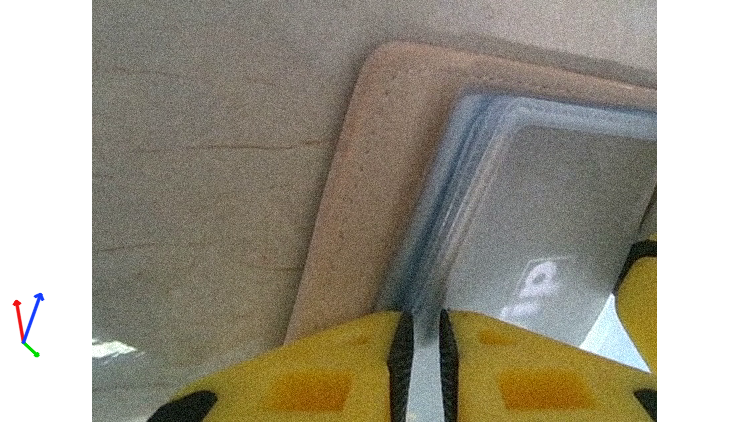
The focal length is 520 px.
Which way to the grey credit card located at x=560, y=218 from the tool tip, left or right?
Right, no doubt.
